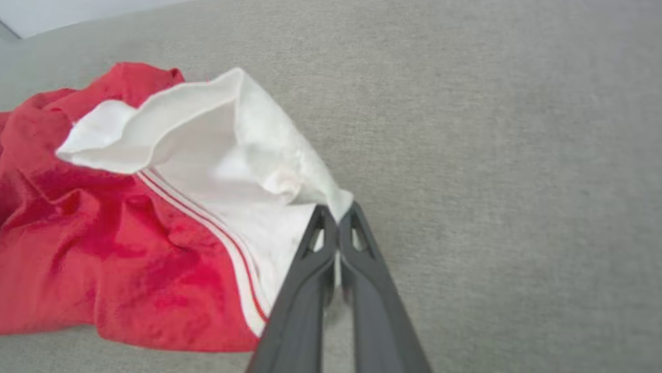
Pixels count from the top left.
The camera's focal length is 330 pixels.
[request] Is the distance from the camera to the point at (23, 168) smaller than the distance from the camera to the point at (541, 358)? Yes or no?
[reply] no
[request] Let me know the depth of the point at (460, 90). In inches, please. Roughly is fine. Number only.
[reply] 9
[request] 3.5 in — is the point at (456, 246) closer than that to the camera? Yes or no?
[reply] no
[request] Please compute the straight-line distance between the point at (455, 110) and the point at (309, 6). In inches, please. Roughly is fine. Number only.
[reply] 8
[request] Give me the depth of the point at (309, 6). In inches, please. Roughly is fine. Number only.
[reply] 13
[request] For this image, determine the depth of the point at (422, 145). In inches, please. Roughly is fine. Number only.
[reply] 8
